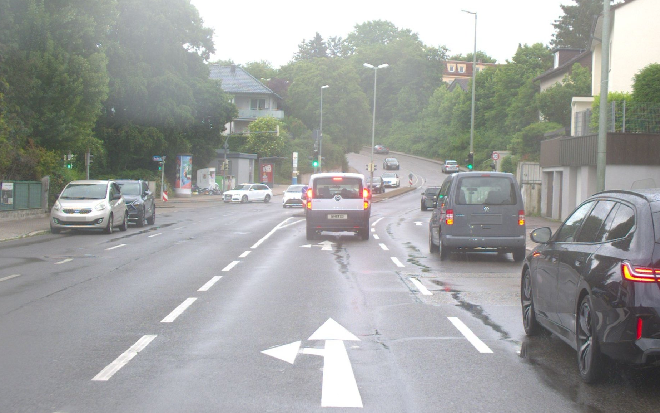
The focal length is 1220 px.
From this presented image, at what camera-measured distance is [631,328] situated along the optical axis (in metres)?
8.19

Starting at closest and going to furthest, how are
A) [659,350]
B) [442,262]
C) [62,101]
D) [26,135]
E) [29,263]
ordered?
[659,350]
[29,263]
[442,262]
[26,135]
[62,101]

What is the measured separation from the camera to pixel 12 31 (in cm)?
4420

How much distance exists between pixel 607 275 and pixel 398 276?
471 inches

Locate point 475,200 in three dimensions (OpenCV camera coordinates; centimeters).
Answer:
(288, -11, 2428)

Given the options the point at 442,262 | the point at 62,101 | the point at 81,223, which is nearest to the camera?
the point at 442,262

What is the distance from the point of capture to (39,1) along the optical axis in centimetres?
4827

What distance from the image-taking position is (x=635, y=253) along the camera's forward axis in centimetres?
836

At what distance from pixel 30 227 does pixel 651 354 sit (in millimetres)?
30308

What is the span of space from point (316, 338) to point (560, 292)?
14.2ft

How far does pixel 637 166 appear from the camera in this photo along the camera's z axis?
141 ft

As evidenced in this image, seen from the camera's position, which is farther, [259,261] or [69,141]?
[69,141]

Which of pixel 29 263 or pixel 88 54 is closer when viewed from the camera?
pixel 29 263

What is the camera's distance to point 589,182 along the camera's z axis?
1970 inches

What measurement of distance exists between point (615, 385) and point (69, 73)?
40409mm

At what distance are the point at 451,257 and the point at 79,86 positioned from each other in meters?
25.8

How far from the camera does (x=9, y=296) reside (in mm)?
16453

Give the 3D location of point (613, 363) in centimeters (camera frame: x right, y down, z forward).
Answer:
(191, 105, 827)

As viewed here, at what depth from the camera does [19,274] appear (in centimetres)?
1968

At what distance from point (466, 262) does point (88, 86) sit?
26.3 metres

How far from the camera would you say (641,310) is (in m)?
8.21

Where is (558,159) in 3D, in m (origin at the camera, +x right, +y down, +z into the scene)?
(10.54, -2.17, 56.47)

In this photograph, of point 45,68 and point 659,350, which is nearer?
point 659,350
